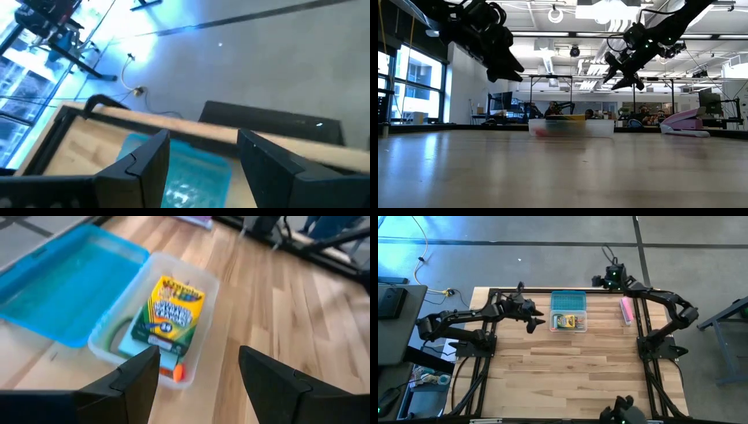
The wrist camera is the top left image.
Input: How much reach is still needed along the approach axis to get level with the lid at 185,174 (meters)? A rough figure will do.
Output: 0.14 m
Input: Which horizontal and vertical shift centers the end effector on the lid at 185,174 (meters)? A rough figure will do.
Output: left: 0.02 m and down: 0.15 m
